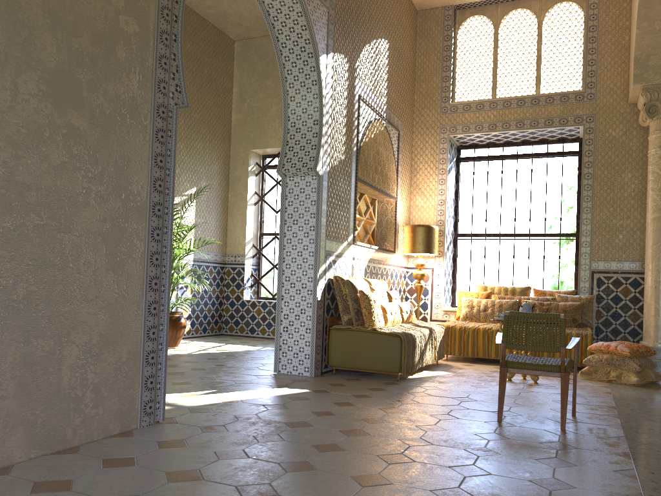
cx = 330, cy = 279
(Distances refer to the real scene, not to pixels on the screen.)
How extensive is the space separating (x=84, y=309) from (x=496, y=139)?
10.9 metres

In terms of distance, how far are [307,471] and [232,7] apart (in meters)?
12.5

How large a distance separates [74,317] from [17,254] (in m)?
0.72

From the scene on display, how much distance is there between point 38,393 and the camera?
434 centimetres

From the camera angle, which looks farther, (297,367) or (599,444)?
(297,367)

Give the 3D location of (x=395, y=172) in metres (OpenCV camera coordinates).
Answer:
(1.39, -2.29, 12.24)

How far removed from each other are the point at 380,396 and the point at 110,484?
418cm

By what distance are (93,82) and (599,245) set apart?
33.8ft

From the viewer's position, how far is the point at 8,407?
162 inches

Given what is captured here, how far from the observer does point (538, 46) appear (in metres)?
12.6

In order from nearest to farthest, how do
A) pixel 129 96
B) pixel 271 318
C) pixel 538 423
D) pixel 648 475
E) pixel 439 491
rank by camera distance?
pixel 439 491 → pixel 648 475 → pixel 129 96 → pixel 538 423 → pixel 271 318

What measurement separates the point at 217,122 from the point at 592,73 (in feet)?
29.3

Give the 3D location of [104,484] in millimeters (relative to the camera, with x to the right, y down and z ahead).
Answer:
(-1527, 1377, 3857)

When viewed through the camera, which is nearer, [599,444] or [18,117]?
[18,117]

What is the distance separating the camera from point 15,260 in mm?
4136

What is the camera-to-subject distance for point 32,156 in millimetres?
4236

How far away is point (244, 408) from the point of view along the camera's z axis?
6379 mm

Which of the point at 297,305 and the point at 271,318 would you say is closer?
the point at 297,305

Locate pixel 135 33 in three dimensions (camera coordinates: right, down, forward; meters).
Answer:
(-1.76, -2.22, 5.16)

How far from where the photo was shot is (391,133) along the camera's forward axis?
39.3 feet

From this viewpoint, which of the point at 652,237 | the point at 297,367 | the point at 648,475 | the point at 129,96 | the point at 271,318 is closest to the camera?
the point at 648,475

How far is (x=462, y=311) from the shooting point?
478 inches

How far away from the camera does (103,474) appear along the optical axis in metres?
4.05
